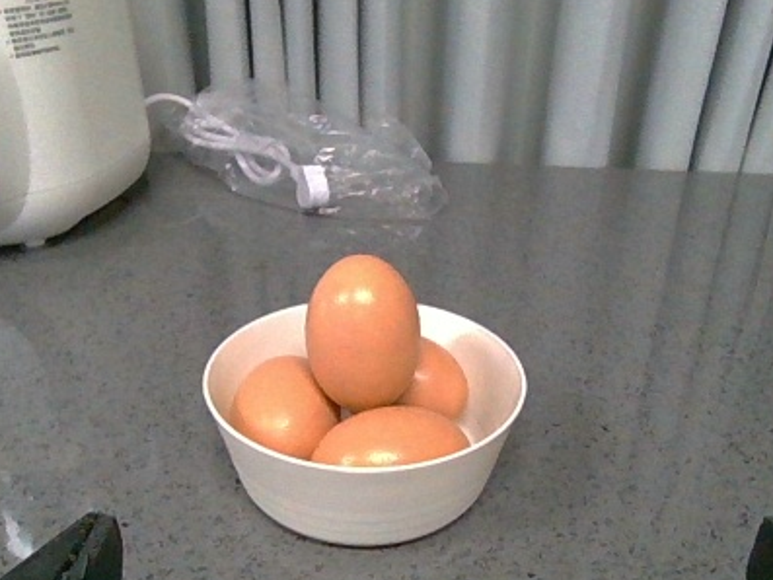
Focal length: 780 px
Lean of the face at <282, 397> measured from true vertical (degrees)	79
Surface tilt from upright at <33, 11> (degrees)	4
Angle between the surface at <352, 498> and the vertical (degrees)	16
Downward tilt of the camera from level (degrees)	25
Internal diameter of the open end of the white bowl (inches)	4.4
